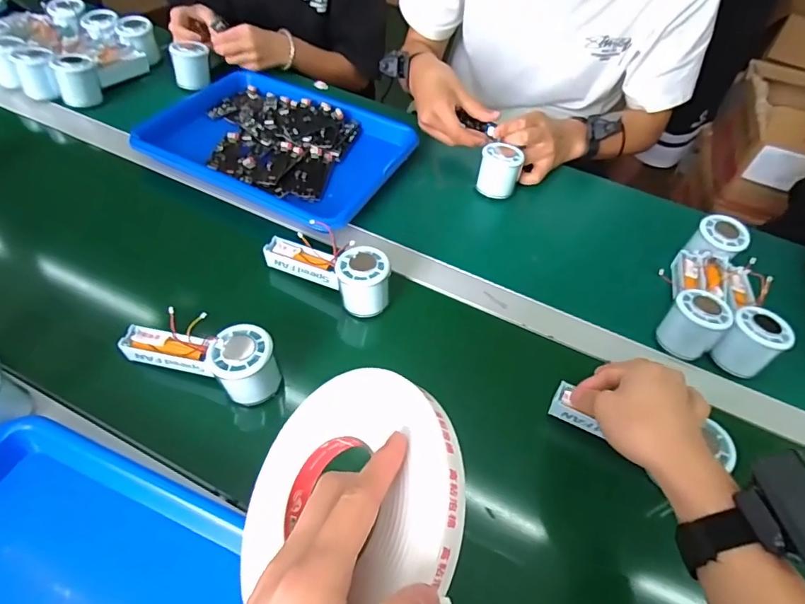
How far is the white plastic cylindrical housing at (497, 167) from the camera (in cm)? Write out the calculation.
Opposite edges: (504, 143), (493, 199)
Actual size ≈ 8.0 cm
Apparent size = √((504 - 493)² + (199 - 143)²) = 57 px
Focal length ≈ 490 px
Depth = focal length · actual size / apparent size = 490 · 8.0 / 57 = 68.8 cm
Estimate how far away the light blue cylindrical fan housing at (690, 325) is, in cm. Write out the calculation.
Opposite edges: (714, 295), (675, 357)
Actual size ≈ 8.0 cm
Apparent size = √((714 - 675)² + (357 - 295)²) = 73 px
Depth = focal length · actual size / apparent size = 490 · 8.0 / 73 = 53.7 cm
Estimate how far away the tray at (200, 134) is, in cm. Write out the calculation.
Opposite edges: (129, 140), (418, 143)
Actual size ≈ 41.4 cm
Apparent size = √((418 - 129)² + (143 - 140)²) = 289 px
Depth = focal length · actual size / apparent size = 490 · 41.4 / 289 = 70.2 cm
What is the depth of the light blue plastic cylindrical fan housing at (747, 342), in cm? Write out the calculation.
Opposite edges: (774, 313), (733, 376)
Actual size ≈ 8.0 cm
Apparent size = √((774 - 733)² + (376 - 313)²) = 75 px
Depth = focal length · actual size / apparent size = 490 · 8.0 / 75 = 52.3 cm
